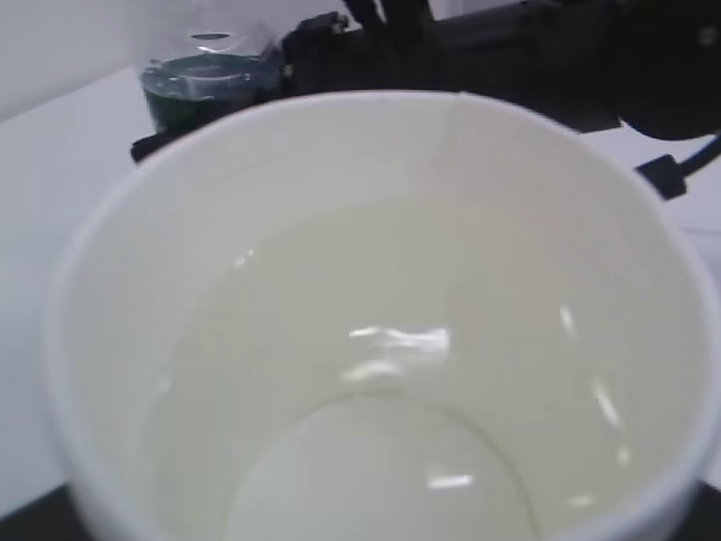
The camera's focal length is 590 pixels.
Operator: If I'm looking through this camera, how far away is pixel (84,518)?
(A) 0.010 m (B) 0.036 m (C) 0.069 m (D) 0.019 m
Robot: C
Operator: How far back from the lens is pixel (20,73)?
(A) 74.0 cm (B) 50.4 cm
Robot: B
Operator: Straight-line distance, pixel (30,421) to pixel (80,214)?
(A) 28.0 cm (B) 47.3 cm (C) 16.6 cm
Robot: C
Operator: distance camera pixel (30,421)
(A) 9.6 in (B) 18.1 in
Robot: A
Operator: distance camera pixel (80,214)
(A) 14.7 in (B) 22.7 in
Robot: A
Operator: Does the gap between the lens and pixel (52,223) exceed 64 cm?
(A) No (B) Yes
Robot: A
